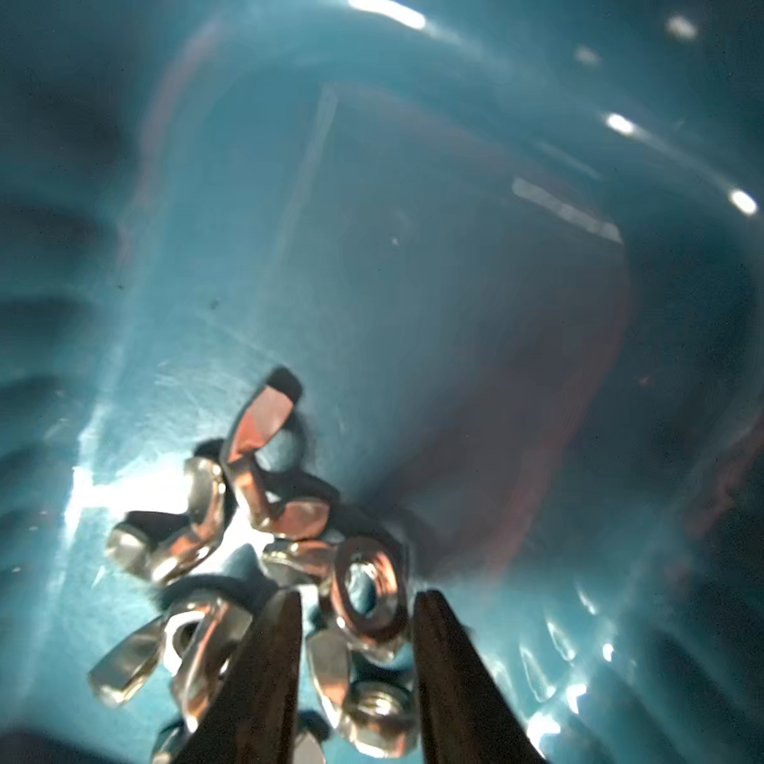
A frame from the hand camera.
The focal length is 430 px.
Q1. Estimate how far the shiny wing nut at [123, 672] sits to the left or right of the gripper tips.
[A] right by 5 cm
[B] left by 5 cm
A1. [B] left by 5 cm

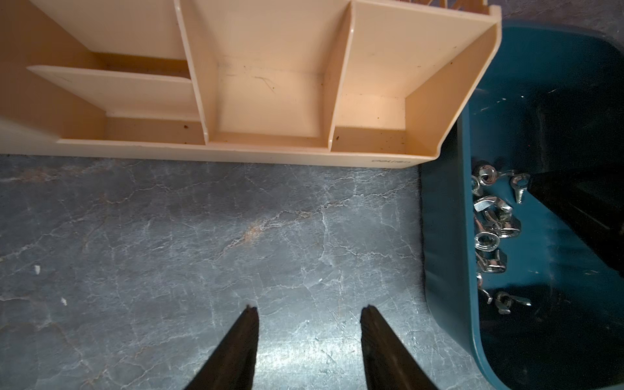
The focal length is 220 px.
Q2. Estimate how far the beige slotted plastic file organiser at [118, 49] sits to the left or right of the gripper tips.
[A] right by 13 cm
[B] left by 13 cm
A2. [B] left by 13 cm

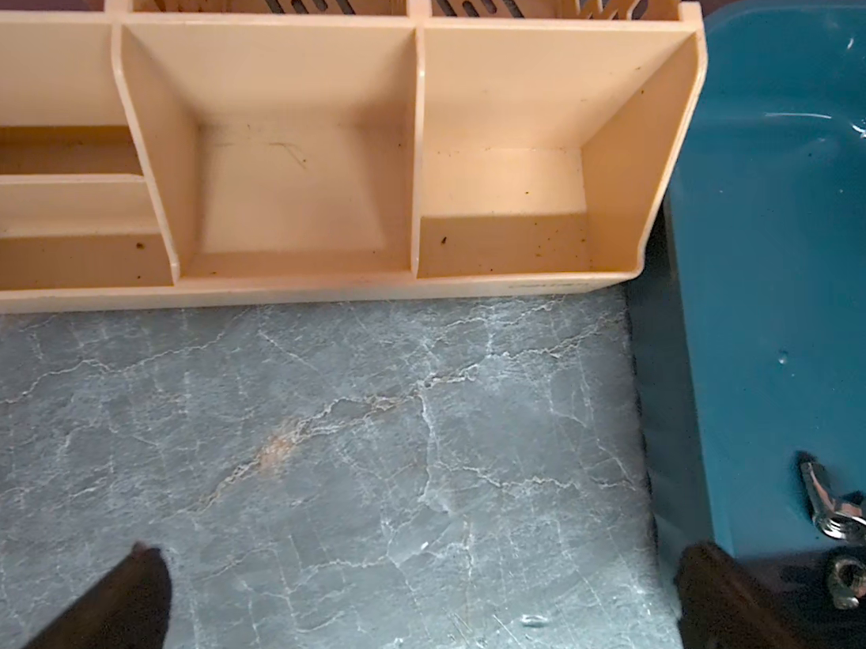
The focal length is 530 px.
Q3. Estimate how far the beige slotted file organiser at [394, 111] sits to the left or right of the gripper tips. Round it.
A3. Left by 1 cm

